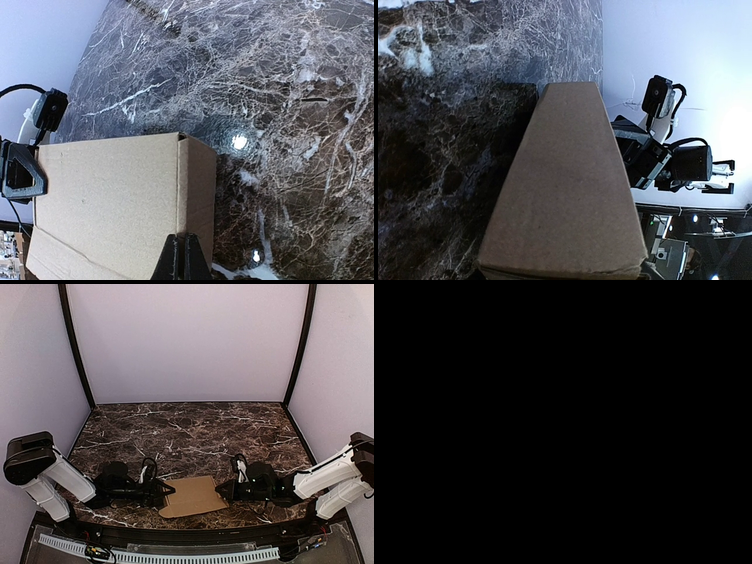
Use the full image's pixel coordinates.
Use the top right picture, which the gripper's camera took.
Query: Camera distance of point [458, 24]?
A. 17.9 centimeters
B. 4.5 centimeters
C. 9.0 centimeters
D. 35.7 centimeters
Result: C. 9.0 centimeters
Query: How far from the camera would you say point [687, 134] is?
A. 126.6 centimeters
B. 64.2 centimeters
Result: B. 64.2 centimeters
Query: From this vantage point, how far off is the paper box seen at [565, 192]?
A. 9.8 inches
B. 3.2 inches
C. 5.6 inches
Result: B. 3.2 inches
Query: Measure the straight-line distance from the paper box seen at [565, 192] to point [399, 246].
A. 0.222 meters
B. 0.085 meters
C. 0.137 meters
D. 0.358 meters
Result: B. 0.085 meters
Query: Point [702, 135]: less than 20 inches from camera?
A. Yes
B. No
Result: B. No
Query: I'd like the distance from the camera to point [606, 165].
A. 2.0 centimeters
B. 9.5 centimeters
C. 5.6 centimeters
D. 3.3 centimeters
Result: B. 9.5 centimeters
